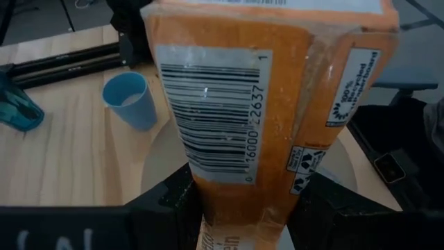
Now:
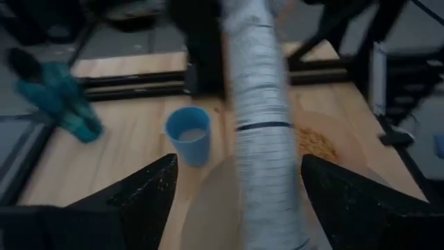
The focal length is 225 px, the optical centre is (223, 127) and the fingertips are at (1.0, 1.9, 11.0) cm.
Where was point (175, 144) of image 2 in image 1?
[117, 110]
